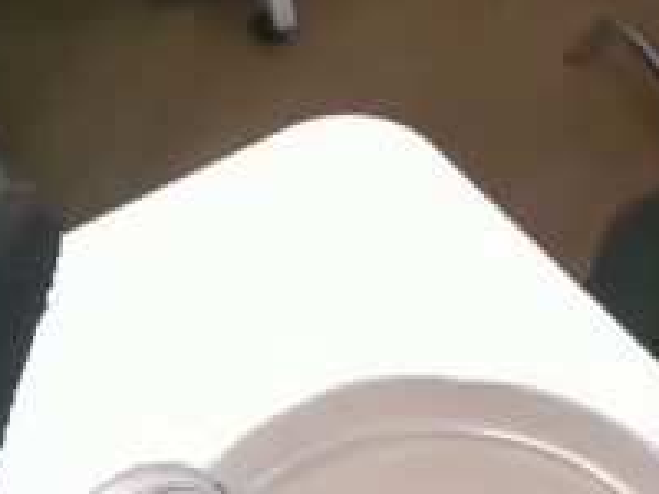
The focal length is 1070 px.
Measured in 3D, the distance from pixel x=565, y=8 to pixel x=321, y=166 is 122 centimeters.
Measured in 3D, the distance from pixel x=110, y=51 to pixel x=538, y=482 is 134 centimeters.
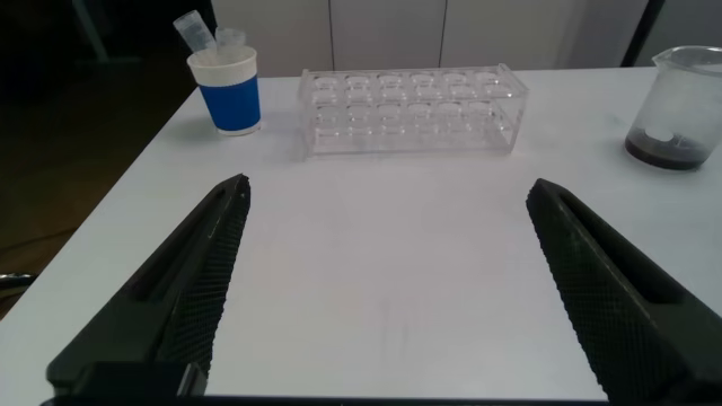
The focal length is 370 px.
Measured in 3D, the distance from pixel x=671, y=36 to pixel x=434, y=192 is 173 centimeters.
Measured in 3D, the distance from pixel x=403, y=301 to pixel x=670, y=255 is 23 centimeters.
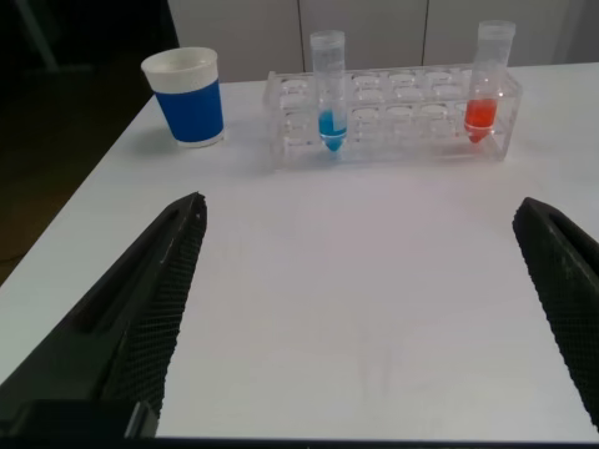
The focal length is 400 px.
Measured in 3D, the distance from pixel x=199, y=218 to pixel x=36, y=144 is 251 centimeters.
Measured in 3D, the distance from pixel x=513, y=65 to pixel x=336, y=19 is 55 centimeters.
